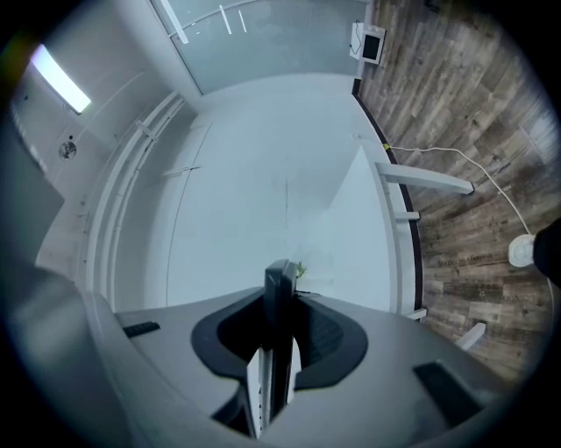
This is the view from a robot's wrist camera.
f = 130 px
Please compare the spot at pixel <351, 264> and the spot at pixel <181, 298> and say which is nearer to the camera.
spot at pixel <351, 264>
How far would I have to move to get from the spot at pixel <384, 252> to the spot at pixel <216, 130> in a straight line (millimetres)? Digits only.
2279
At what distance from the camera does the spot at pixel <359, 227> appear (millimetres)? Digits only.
449
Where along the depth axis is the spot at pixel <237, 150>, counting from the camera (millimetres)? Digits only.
1352
